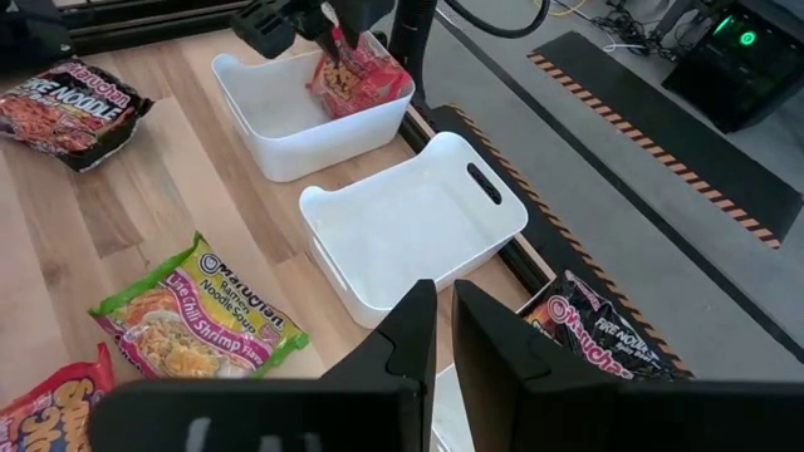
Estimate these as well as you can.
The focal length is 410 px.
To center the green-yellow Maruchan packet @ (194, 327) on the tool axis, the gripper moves 0.187 metres left and 0.136 metres down.
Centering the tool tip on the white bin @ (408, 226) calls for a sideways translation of 0.012 metres left.
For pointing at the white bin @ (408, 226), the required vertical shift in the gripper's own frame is down.
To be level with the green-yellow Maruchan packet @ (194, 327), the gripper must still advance 0.186 metres.
